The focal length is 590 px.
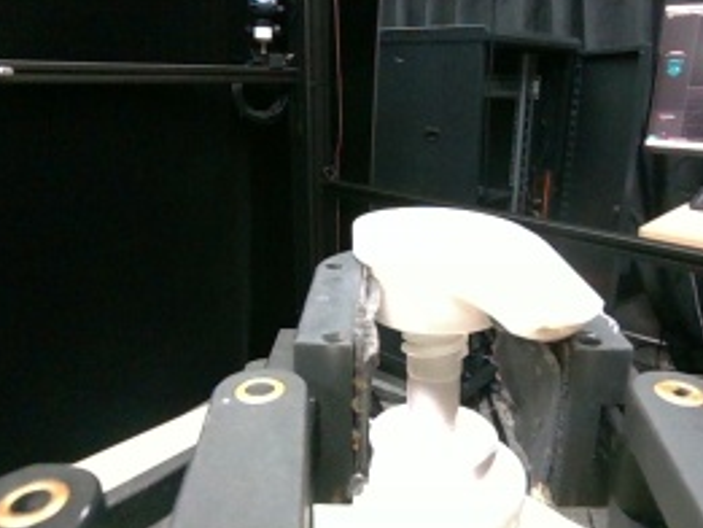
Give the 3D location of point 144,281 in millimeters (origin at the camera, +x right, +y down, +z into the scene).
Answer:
(-516, 44, 1499)

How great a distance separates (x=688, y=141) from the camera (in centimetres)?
142.2

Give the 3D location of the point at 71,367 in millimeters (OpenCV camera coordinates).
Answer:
(-654, 243, 1409)

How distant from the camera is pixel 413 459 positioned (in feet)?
0.276

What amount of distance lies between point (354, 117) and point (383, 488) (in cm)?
157.1

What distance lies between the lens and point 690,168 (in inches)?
71.24

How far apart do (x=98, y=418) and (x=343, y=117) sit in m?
1.002

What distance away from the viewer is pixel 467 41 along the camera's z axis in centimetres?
154.6

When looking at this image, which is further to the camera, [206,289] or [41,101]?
[206,289]

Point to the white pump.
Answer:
[470,265]

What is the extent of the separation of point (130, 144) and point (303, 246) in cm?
53.4

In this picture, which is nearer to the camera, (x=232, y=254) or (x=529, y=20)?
(x=232, y=254)

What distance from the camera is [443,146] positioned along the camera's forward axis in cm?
167.4

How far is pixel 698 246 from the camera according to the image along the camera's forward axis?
3.504ft

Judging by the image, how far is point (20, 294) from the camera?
1283mm

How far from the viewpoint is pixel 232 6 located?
1.476 metres

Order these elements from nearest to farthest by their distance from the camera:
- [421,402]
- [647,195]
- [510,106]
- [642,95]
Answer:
1. [421,402]
2. [642,95]
3. [647,195]
4. [510,106]

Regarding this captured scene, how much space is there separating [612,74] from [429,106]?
20.71 inches
